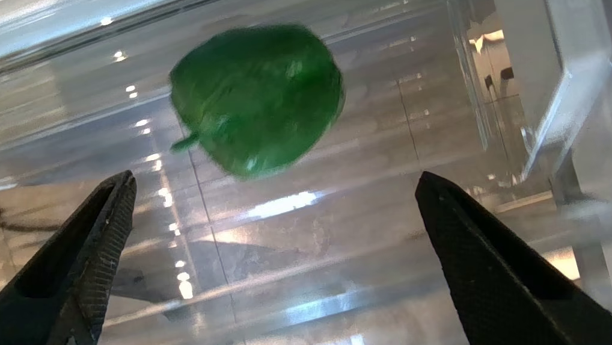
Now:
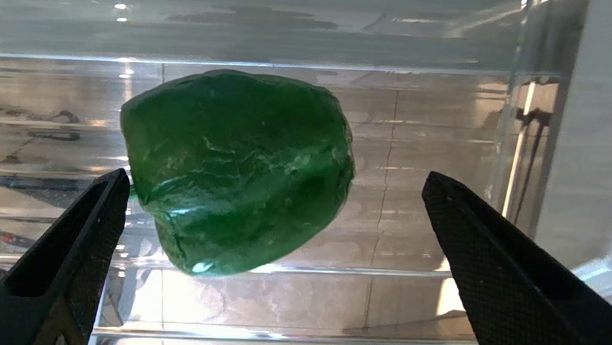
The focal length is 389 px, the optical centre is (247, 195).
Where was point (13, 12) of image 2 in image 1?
[76, 102]
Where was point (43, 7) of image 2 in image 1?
[94, 91]
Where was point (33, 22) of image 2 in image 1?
[90, 104]
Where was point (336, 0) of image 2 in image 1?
[291, 15]
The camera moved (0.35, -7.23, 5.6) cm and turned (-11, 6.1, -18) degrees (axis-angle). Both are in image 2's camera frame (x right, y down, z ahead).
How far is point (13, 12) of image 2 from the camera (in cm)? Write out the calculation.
Match in image 1: (76, 102)
Lens distortion: small
With the camera's turn undone = (76, 102) rotated by (11, -6.1, 18) degrees = (63, -52)
Parallax in y = -52 - 12 = -64 px
Pixels from centre = -52 - 195 = -247 px
Depth = (focal length * move down - pixels from centre * move ahead) / parallax = (389 * (-7.23) - (-247) * 5.6) / (-64) = (-2812.47 - (-1383.2)) / (-64) = -1429.27 / (-64) = 22.3 cm
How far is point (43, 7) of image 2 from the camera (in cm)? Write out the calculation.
Match in image 1: (94, 91)
Lens distortion: small
With the camera's turn undone = (94, 91) rotated by (11, -6.1, 18) degrees = (87, -57)
Parallax in y = -57 - 7 = -64 px
Pixels from centre = -57 - 195 = -252 px
Depth = (focal length * move down - pixels from centre * move ahead) / parallax = (389 * (-7.23) - (-252) * 5.6) / (-64) = (-2812.47 - (-1411.2)) / (-64) = -1401.27 / (-64) = 21.9 cm
